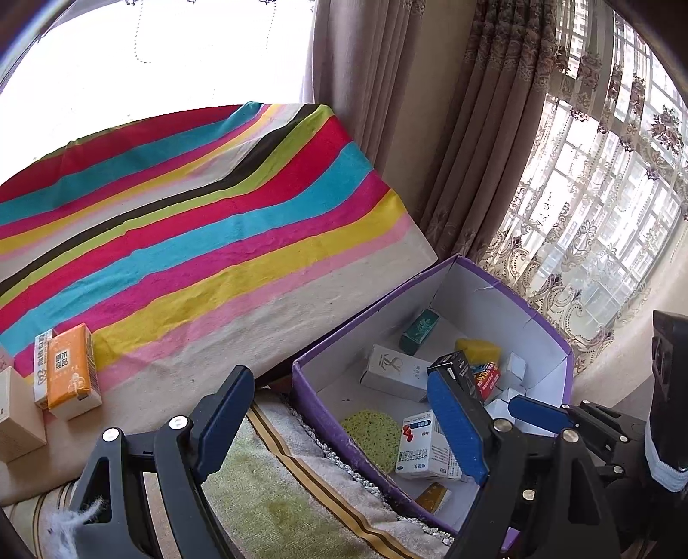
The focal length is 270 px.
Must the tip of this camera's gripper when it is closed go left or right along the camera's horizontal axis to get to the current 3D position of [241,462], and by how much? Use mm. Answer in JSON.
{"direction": "left", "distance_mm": 57}

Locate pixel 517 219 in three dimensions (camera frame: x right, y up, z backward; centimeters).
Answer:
(71.0, 31.1, -84.8)

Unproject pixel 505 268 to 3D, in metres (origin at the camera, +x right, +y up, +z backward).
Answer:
(0.699, 0.119, -0.952)

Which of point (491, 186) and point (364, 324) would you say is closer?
point (364, 324)

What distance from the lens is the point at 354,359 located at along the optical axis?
0.32 m

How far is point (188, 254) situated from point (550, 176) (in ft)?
3.61

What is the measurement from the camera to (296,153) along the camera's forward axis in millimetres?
415

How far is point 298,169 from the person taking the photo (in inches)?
16.40

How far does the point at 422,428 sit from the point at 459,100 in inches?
38.95

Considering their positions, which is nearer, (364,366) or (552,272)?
(364,366)

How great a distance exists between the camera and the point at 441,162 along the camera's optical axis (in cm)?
85.7

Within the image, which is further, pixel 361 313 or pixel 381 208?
pixel 381 208

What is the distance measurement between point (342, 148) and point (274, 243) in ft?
0.69

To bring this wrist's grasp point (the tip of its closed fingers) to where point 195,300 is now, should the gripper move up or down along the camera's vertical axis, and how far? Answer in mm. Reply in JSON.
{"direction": "up", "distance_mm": 32}

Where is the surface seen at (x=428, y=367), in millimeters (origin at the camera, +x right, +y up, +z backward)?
(105, -83, -294)

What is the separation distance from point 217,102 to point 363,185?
0.48 metres

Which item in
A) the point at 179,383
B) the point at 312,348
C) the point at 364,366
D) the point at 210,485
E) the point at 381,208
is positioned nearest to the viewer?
the point at 210,485

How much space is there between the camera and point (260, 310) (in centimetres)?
23.6

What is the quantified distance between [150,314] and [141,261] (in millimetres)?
93

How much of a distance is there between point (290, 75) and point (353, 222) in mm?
566

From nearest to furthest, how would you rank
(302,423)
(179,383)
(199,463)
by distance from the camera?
1. (199,463)
2. (179,383)
3. (302,423)

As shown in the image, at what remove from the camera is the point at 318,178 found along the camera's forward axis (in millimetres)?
410

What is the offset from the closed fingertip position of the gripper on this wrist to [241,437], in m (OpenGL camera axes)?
(-0.065, -0.058, -0.019)

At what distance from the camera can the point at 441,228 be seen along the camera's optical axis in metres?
0.96

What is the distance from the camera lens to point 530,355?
12.72 inches

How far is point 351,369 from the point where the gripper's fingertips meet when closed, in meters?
0.20

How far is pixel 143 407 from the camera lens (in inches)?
5.77
